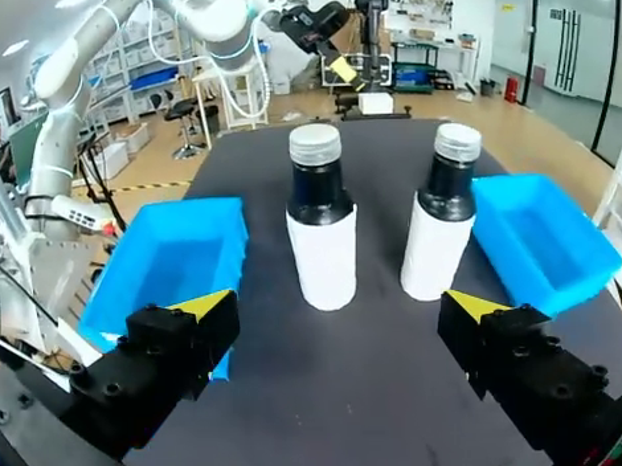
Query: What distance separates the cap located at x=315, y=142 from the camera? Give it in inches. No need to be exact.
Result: 8 inches from the camera.
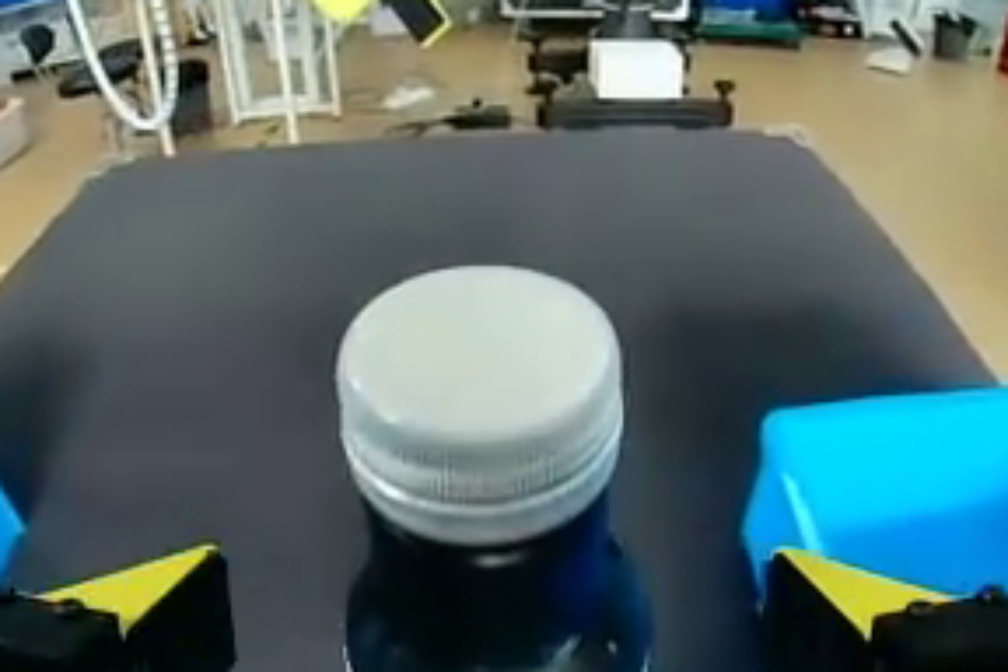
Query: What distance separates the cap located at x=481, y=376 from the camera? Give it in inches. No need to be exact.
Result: 4 inches from the camera.
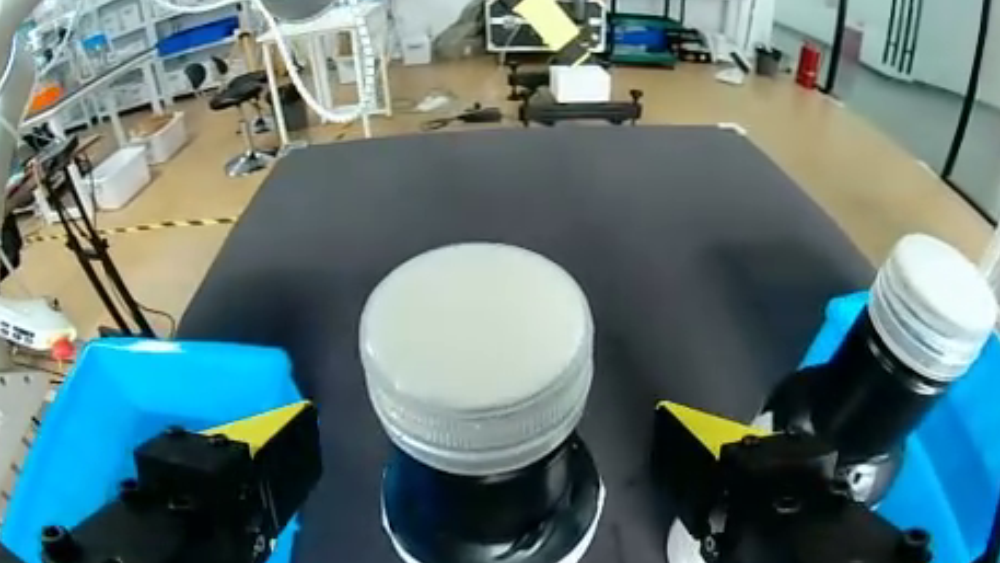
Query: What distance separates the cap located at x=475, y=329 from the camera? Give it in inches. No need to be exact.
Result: 3 inches from the camera.
